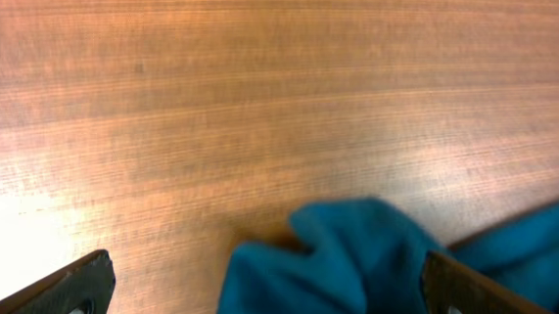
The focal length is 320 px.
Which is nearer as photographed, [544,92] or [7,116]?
[7,116]

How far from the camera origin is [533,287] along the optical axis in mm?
221

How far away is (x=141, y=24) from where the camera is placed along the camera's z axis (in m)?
0.191

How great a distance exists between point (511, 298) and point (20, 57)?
23.5 centimetres

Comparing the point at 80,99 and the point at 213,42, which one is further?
the point at 213,42

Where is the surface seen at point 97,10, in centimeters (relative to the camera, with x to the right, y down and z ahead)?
(-11.0, -8.9, 18.6)

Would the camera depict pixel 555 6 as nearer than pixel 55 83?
No

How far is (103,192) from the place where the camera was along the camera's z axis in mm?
170

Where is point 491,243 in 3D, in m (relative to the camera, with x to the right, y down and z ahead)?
(0.146, 0.059, 0.222)

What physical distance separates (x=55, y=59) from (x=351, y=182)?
0.629 feet

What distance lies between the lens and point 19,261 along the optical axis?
0.155m

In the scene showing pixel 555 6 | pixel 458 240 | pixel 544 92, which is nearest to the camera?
pixel 458 240

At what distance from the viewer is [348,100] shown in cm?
21.7

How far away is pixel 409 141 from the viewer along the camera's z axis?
0.733 ft

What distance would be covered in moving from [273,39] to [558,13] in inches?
10.45

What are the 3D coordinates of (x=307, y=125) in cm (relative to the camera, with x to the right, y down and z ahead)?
(1.8, -2.0, 20.6)

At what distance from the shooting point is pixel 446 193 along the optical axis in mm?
223

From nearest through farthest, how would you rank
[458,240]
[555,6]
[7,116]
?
1. [7,116]
2. [458,240]
3. [555,6]

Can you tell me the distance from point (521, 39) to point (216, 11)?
25.1 cm

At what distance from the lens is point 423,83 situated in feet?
0.772

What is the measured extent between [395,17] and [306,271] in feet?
0.636

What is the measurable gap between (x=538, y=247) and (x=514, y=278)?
0.103ft

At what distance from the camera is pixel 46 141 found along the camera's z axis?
0.548 feet
